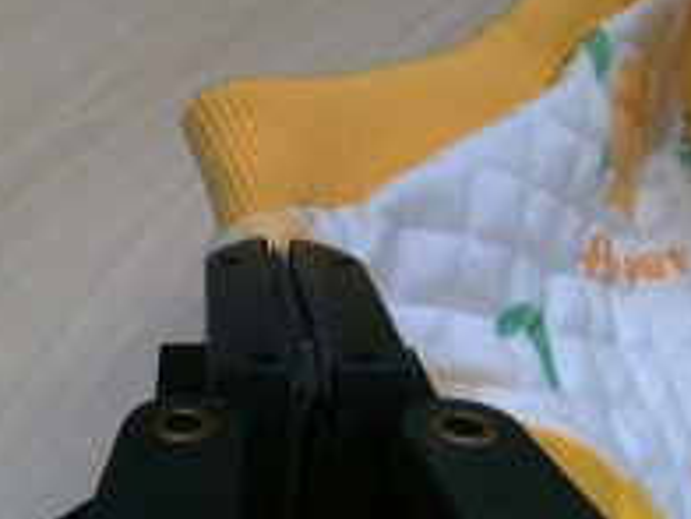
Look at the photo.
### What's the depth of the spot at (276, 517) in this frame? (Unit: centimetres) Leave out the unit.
8.2

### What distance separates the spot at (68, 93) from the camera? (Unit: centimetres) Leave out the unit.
28.1

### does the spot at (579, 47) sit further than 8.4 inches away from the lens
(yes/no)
No

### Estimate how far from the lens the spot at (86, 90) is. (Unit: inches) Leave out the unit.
11.1

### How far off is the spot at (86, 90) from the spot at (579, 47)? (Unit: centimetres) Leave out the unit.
20.0

